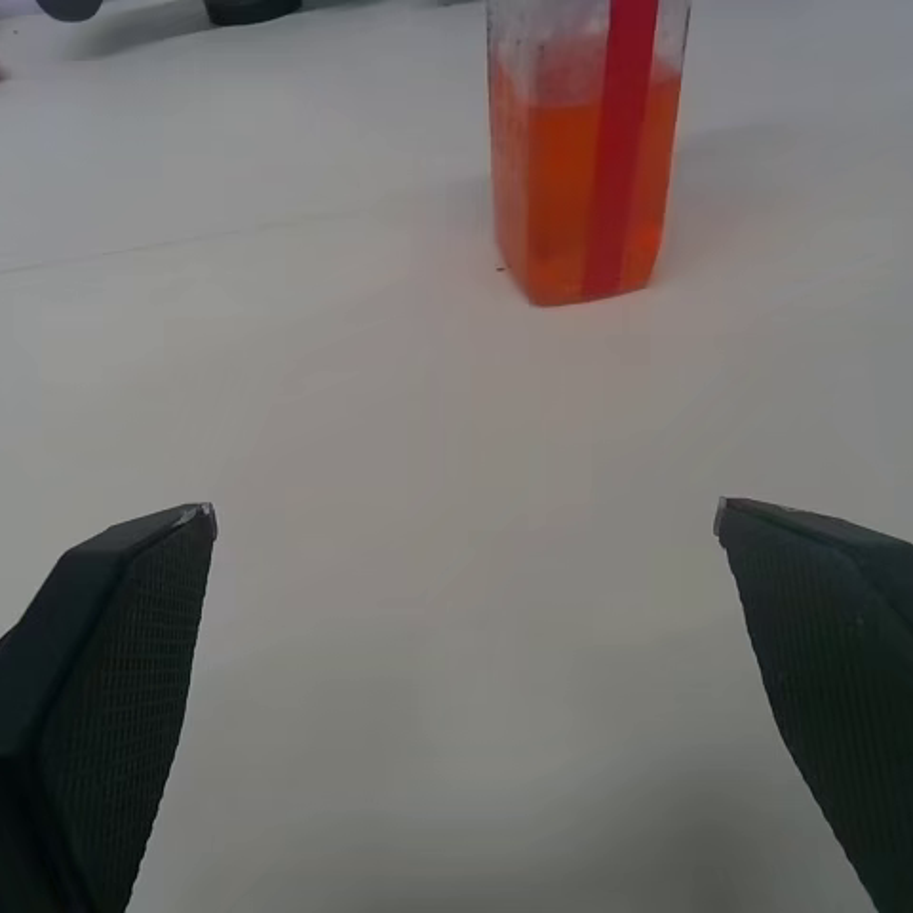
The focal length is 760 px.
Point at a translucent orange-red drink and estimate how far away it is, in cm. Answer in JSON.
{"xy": [581, 189], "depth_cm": 20.2}
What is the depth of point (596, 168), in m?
0.198
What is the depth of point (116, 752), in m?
0.069
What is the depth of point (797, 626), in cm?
8.3
